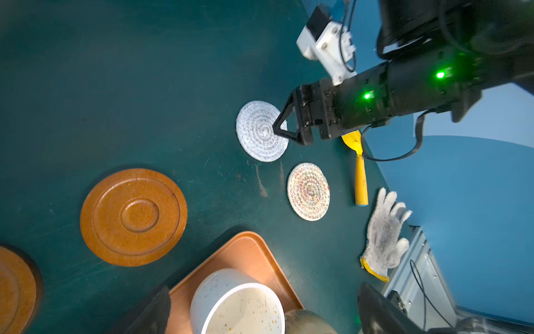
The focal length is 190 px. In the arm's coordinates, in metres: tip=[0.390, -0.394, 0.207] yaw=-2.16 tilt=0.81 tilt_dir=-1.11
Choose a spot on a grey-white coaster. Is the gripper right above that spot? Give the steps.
Grey-white coaster: at (264, 145)
Where the gripper would land: (197, 250)
Gap right in the image ≈ 0.098 m
Gap up in the image ≈ 0.157 m
Image right, in the arm's axes = (cos(yaw), sin(yaw)) = (cos(-2.16), sin(-2.16)) = (-0.556, -0.831)
Image up, in the arm's axes = (-sin(yaw), cos(yaw)) = (0.831, -0.556)
Move = gap right × image right + gap up × image up = 0.098 × (-0.556, -0.831) + 0.157 × (0.831, -0.556) = (0.076, -0.169) m
Target = tip + move = (0.390, -0.394) + (0.076, -0.169) = (0.466, -0.563) m
Distance to move = √(0.076² + (-0.169)²) = 0.185 m
Lined up (within 0.02 m)? 0.185 ≥ 0.02, so no
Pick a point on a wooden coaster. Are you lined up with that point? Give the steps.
Wooden coaster: at (134, 210)
Where the gripper would land: (197, 250)
Gap right in the image ≈ -0.078 m
Gap up in the image ≈ 0.048 m
Image right, in the arm's axes = (cos(yaw), sin(yaw)) = (cos(-2.16), sin(-2.16)) = (-0.556, -0.831)
Image up, in the arm's axes = (-sin(yaw), cos(yaw)) = (0.831, -0.556)
Move = gap right × image right + gap up × image up = -0.078 × (-0.556, -0.831) + 0.048 × (0.831, -0.556) = (0.083, 0.038) m
Target = tip + move = (0.390, -0.394) + (0.083, 0.038) = (0.473, -0.356) m
Distance to move = √(0.083² + 0.038²) = 0.091 m
Lined up (within 0.02 m)? 0.091 ≥ 0.02, so no
